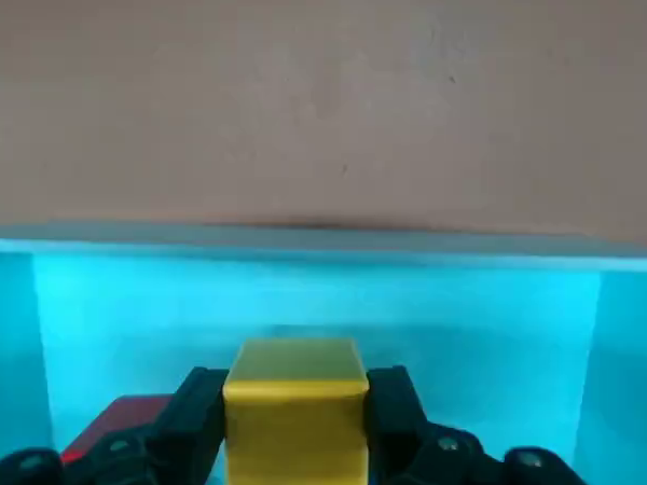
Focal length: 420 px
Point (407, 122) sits 20.2 centimetres from the camera.
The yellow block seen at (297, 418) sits 12.5 centimetres from the camera.
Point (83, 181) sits 21.2 centimetres from the camera.
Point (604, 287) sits 20.9 centimetres from the camera.
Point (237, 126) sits 20.5 centimetres from the camera.
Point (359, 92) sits 20.1 centimetres from the camera.
